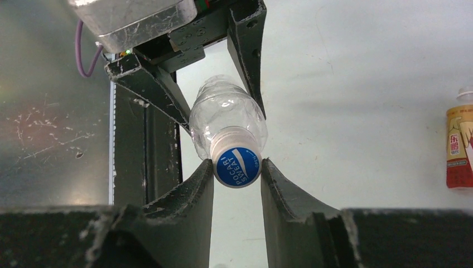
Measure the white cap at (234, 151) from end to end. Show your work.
Real span ≈ 3.8 cm
Endpoints: (230, 127), (241, 187)
Span in the image = sqrt((241 - 230)^2 + (187 - 127)^2) = 61 px
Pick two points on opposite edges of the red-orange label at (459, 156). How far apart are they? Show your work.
Real span ≈ 13.3 cm
Endpoints: (459, 106), (459, 186)
Span in the image = 186 - 106 = 80 px
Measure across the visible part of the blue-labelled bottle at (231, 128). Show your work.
Real span ≈ 6.1 cm
Endpoints: (199, 155), (259, 107)
Span in the image = sqrt((259 - 199)^2 + (155 - 107)^2) = 77 px
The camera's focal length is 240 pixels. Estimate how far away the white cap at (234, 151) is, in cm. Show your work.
Depth = focal length * real span / span in the image = 240 * 3.8 / 61 = 15.0 cm
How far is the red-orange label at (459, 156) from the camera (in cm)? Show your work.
Depth = focal length * real span / span in the image = 240 * 13.3 / 80 = 39.9 cm
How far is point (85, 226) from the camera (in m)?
0.034
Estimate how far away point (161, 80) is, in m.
0.176
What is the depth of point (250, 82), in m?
0.198
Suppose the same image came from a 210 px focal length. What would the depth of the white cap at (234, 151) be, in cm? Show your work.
Depth = focal length * real span / span in the image = 210 * 3.8 / 61 = 13.1 cm
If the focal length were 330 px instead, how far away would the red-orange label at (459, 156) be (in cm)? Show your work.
Depth = focal length * real span / span in the image = 330 * 13.3 / 80 = 54.9 cm
